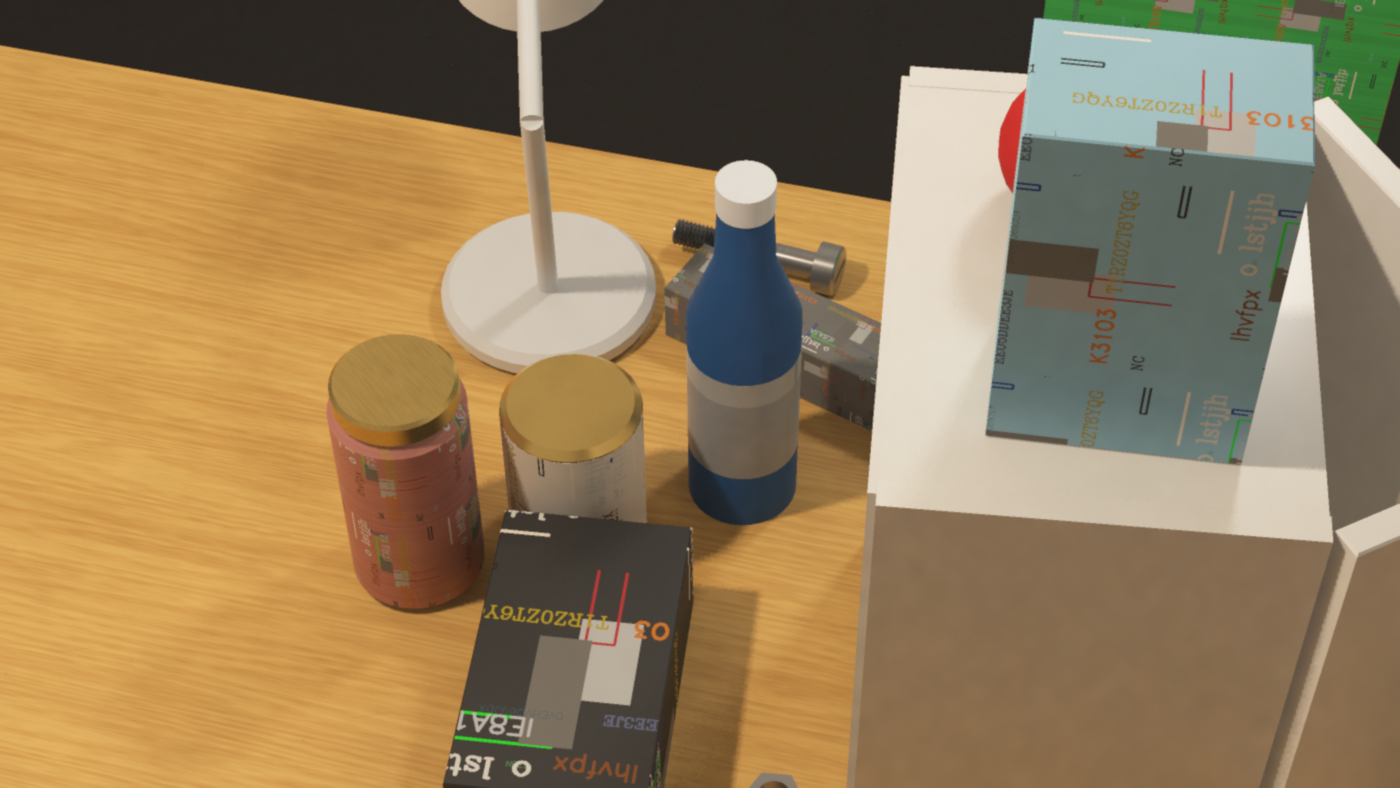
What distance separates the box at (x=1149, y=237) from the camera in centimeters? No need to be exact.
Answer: approximately 87 cm
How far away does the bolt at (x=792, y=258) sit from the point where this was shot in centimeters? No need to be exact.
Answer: approximately 147 cm
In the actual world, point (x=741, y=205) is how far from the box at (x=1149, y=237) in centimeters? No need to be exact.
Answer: approximately 36 cm
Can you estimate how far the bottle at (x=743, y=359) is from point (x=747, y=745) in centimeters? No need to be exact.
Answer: approximately 20 cm
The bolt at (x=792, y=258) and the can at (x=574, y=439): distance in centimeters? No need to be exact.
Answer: approximately 26 cm
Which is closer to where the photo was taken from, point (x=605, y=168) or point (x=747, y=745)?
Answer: point (x=747, y=745)
